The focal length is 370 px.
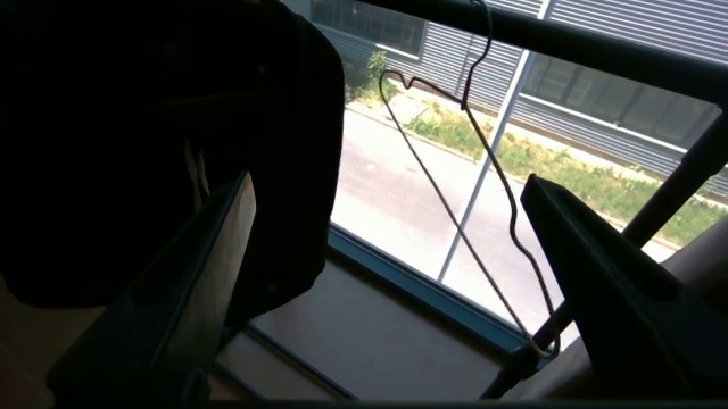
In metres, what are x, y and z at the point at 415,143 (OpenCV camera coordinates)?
(0.167, -0.195, 1.156)

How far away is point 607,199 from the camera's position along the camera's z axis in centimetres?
91.4

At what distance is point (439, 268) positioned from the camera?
1.37 m

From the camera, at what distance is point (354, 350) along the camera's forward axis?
3.754 ft

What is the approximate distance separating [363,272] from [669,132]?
941 millimetres

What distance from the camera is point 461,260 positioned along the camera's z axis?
1298mm

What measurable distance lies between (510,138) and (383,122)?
0.39 metres

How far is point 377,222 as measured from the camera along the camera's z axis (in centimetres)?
146.5

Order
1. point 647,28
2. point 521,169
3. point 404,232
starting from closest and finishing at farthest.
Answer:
point 647,28 < point 521,169 < point 404,232

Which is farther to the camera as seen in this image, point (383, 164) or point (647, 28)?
point (383, 164)

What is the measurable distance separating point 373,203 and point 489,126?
22.77 inches

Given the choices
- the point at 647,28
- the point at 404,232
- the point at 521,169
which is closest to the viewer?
the point at 647,28

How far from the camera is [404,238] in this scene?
1412 mm

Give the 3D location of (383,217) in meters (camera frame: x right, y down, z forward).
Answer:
(0.083, 0.045, 1.435)

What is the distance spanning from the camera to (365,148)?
129.3 centimetres

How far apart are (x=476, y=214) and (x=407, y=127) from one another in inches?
13.81

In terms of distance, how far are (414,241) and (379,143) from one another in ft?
1.30

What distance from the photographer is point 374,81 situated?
1116mm

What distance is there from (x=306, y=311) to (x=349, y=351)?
190mm

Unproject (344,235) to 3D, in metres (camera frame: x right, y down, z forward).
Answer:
(-0.072, 0.117, 1.444)

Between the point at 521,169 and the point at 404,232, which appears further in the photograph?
the point at 404,232

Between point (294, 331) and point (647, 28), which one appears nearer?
point (647, 28)

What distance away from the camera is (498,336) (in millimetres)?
1194
